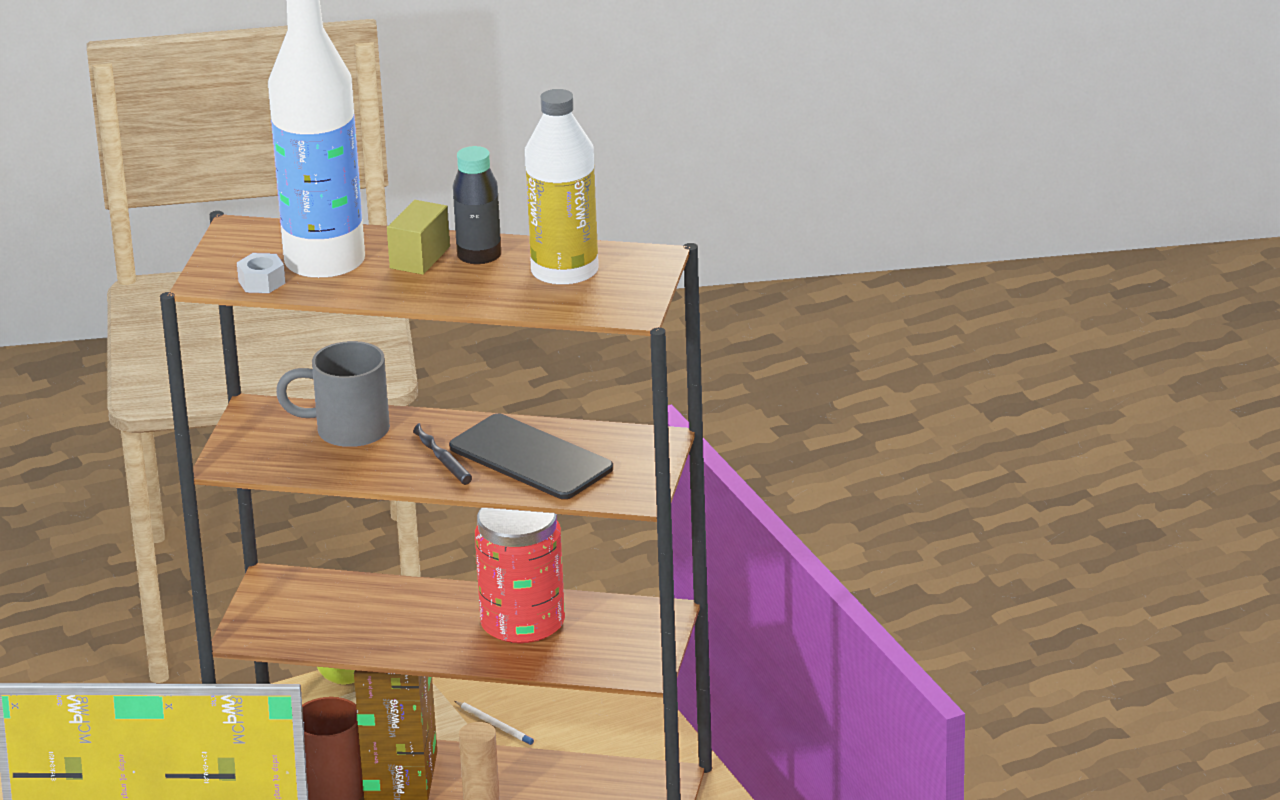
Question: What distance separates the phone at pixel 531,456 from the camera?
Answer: approximately 12.3 ft

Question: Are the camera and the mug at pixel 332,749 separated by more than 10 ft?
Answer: yes

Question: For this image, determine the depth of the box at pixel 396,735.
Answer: approximately 12.9 ft

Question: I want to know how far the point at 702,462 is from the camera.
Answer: approximately 12.5 ft

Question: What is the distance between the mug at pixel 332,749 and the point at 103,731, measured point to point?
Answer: approximately 0.8 ft

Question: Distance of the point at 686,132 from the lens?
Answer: approximately 21.6 ft

